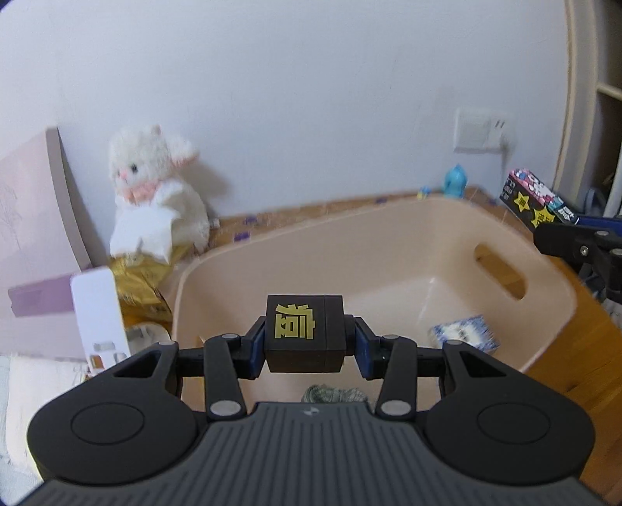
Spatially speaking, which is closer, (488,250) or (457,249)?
(488,250)

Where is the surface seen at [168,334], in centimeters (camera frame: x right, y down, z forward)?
(-17.9, 9.9, 32.1)

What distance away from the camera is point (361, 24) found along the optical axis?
360mm

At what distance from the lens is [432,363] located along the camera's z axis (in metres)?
0.091

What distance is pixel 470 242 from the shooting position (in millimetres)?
282

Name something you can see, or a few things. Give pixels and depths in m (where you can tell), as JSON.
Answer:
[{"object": "white plush cat", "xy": [156, 186], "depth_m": 0.373}, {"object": "carton", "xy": [532, 199]}, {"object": "gold tissue pack", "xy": [140, 276], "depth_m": 0.312}, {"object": "beige plastic bin", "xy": [273, 248], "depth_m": 0.264}, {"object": "pink board", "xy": [34, 218]}, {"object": "blue-and-white packet", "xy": [465, 333], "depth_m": 0.255}]

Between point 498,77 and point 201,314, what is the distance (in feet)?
2.177

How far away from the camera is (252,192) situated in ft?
1.699

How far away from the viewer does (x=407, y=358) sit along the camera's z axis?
8.6 cm

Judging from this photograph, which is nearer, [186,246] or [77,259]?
[186,246]

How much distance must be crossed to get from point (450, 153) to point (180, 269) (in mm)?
533

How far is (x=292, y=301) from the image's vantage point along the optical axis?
0.457ft

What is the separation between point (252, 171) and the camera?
0.495 m

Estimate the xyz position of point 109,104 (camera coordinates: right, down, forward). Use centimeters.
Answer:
(-35.2, -26.0, 36.4)

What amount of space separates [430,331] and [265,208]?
1.237 feet

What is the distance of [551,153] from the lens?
1.759 feet

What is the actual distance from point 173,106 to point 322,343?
460 millimetres

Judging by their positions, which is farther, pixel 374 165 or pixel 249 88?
pixel 374 165
